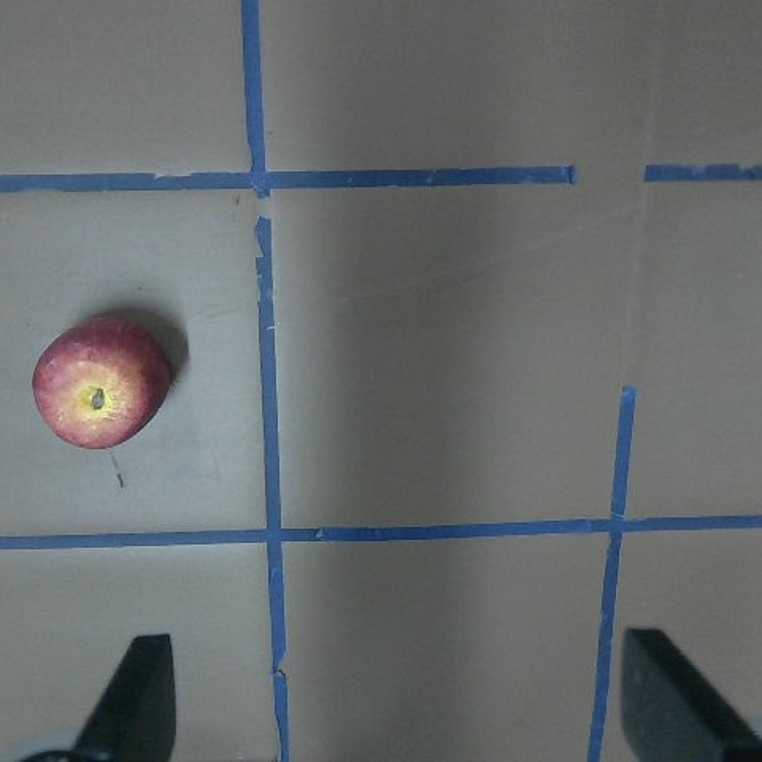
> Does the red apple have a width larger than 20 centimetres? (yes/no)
no
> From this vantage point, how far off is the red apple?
41.1 centimetres
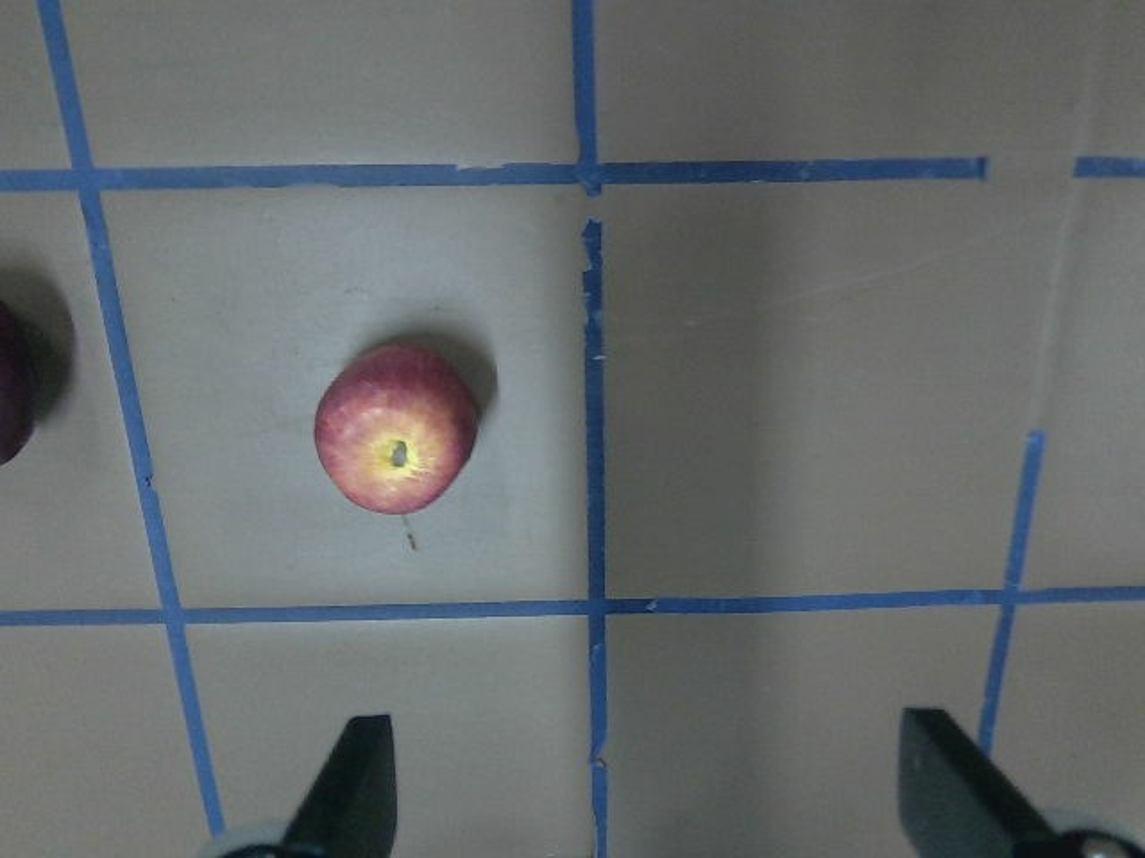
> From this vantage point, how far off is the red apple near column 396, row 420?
36.8 centimetres
